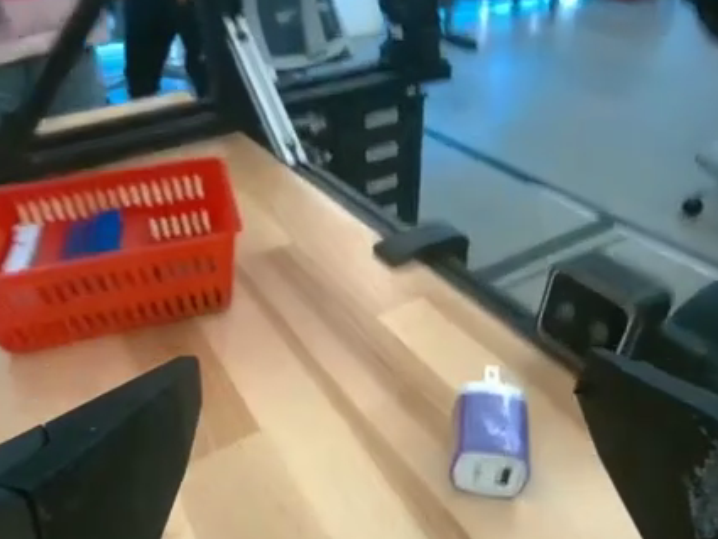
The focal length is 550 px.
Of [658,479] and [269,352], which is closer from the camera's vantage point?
[658,479]

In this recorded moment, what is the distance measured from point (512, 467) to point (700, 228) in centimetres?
215.4

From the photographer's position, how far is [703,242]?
6.311ft

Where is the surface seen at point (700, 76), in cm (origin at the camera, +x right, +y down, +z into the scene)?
(206.9, -116.9, 335.6)

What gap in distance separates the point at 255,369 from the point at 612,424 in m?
0.210

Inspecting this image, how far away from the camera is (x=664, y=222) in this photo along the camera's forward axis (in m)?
2.047

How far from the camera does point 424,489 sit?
22.0 centimetres

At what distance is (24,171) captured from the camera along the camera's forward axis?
1.561 feet

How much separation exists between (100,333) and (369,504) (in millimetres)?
181

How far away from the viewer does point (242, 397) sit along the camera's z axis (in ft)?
0.866

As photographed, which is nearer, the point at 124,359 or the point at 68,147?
the point at 124,359

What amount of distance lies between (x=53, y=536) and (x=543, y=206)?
7.395 feet

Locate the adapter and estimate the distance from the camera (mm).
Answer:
[494,441], 204 mm

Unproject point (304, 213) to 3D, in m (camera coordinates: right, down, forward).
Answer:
(-0.042, -0.042, 0.417)

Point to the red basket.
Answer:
[92,255]

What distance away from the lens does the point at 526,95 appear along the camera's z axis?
326.8cm

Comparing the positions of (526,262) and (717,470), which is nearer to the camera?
(717,470)

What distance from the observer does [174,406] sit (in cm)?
9.1

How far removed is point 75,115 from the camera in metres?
0.590
